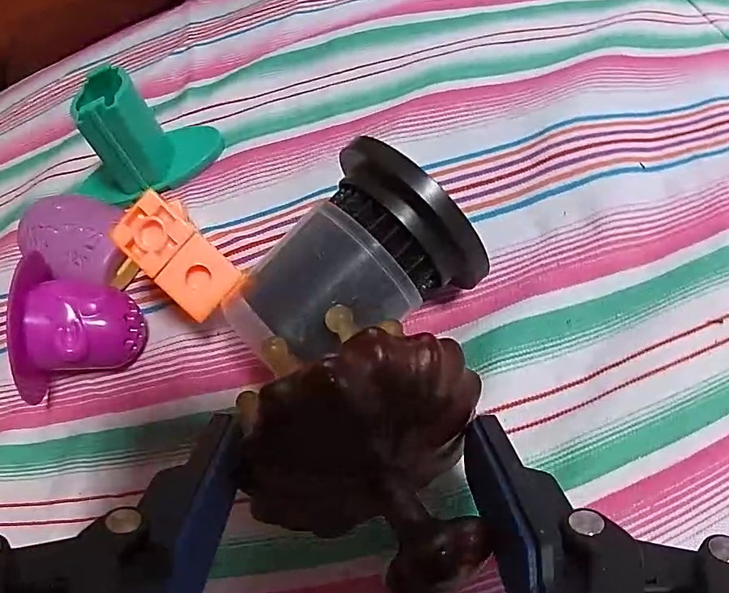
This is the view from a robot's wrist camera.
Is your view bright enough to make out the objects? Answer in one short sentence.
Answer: Yes, the scene is lit well enough to make out the objects, though the image looks a little soft.
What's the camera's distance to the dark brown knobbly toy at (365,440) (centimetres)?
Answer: 9.6
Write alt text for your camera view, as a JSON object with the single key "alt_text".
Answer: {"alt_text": "A gripper holds a dark brown, lumpy object above a striped cloth, near a clear plastic cup, a black round brush-like object and green, purple and orange plastic pieces."}
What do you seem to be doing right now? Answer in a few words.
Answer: Gripping a dark brown object
